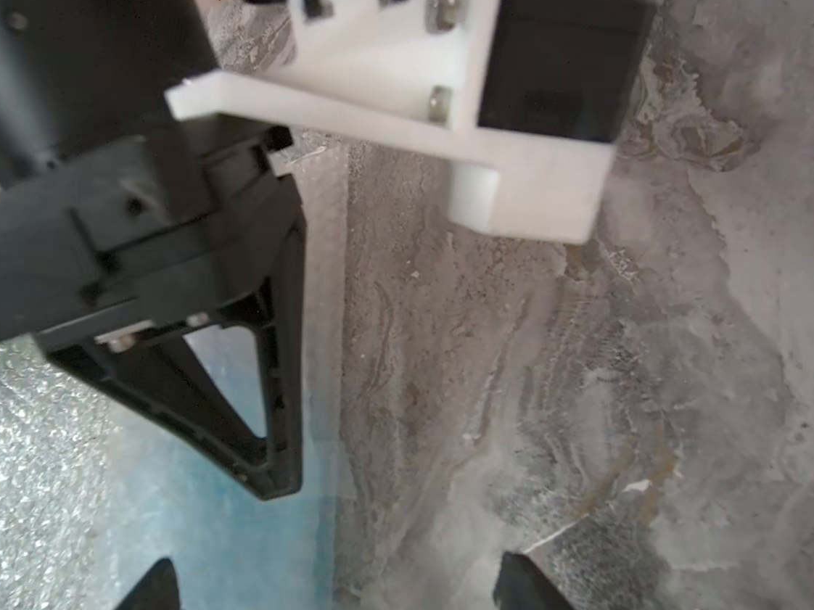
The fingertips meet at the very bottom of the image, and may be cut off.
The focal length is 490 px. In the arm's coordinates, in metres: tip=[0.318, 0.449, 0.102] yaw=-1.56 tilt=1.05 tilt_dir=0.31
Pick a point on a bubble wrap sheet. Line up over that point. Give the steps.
Bubble wrap sheet: at (64, 490)
Going straight down, the gripper lands at: (465, 594)
Offset right in the image ≈ -0.224 m
Offset up in the image ≈ 0.048 m
Image right, in the arm's axes = (cos(yaw), sin(yaw)) = (cos(-1.56), sin(-1.56)) = (0.011, -1.000)
Image up, in the arm's axes = (-sin(yaw), cos(yaw)) = (1.000, 0.011)
Move = offset right × image right + offset up × image up = -0.224 × (0.011, -1.000) + 0.048 × (1.000, 0.011) = (0.046, 0.225) m
Goal = tip + move = (0.318, 0.449) + (0.046, 0.225) = (0.364, 0.674) m
Length of the move = √(0.046² + 0.225²) = 0.230 m
Lined up before moving (within 0.02 m)? 0.230 ≥ 0.02, so no
